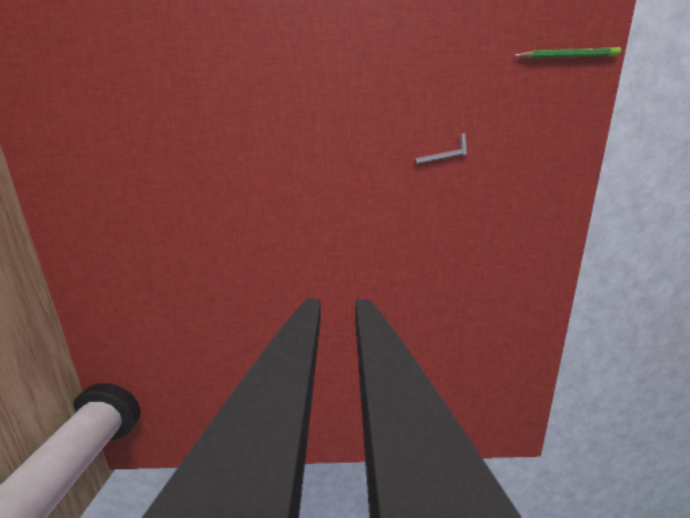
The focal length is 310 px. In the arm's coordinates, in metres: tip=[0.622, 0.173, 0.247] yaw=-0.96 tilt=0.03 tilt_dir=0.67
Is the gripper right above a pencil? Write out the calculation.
Pencil: at (572, 53)
Where the gripper would land: (340, 215)
Gap right in the picture ≈ 0.244 m
Gap up in the picture ≈ 0.182 m
Picture right, in the arm's axes = (cos(yaw), sin(yaw)) = (cos(-0.96), sin(-0.96)) = (0.574, -0.819)
Picture up, in the arm's axes = (-sin(yaw), cos(yaw)) = (0.819, 0.574)
Move = gap right * picture right + gap up * picture up = 0.244 * (0.574, -0.819) + 0.182 * (0.819, 0.574) = (0.289, -0.095) m
Target = tip + move = (0.622, 0.173) + (0.289, -0.095) = (0.911, 0.078) m
Length of the move = sqrt(0.289^2 + (-0.095)^2) = 0.304 m
Lined up (within 0.02 m)? 0.304 >= 0.02, so no
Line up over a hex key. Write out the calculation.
Hex key: at (445, 154)
Where the gripper would land: (340, 215)
Gap right in the picture ≈ 0.122 m
Gap up in the picture ≈ 0.076 m
Picture right, in the arm's axes = (cos(yaw), sin(yaw)) = (cos(-0.96), sin(-0.96)) = (0.574, -0.819)
Picture up, in the arm's axes = (-sin(yaw), cos(yaw)) = (0.819, 0.574)
Move = gap right * picture right + gap up * picture up = 0.122 * (0.574, -0.819) + 0.076 * (0.819, 0.574) = (0.132, -0.056) m
Target = tip + move = (0.622, 0.173) + (0.132, -0.056) = (0.754, 0.117) m
Length of the move = sqrt(0.132^2 + (-0.056)^2) = 0.143 m
Lined up before moving (within 0.02 m)? 0.143 >= 0.02, so no
